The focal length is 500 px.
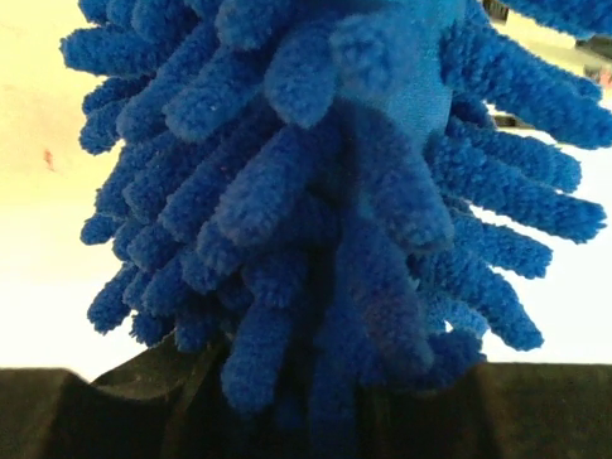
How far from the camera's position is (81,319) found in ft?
0.899

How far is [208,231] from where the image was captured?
7.1cm

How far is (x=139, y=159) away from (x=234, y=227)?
0.030 m

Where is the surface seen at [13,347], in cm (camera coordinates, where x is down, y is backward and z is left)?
(6.5, -26.8, 16.2)

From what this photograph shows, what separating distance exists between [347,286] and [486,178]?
2.7 centimetres

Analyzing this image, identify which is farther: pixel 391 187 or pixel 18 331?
pixel 18 331

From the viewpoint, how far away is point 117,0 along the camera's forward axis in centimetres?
8.2

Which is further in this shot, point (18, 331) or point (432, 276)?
point (18, 331)

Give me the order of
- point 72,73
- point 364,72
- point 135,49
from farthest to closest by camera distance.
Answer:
point 72,73
point 135,49
point 364,72

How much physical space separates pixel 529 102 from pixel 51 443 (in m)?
0.068

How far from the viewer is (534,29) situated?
261 mm

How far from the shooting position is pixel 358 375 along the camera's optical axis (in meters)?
0.071

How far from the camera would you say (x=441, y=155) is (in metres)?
0.078

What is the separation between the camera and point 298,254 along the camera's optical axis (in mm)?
76

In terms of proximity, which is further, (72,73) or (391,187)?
(72,73)

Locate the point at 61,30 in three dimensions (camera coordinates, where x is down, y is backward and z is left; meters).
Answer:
(-0.107, -0.260, 0.131)

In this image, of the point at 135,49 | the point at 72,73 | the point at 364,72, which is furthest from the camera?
the point at 72,73

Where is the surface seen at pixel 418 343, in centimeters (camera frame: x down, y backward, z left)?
(1.6, -6.8, -1.5)

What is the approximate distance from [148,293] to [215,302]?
0.037ft

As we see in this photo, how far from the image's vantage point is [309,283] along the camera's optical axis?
0.078 m

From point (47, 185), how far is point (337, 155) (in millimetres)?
242

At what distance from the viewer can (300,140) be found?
6.9 centimetres
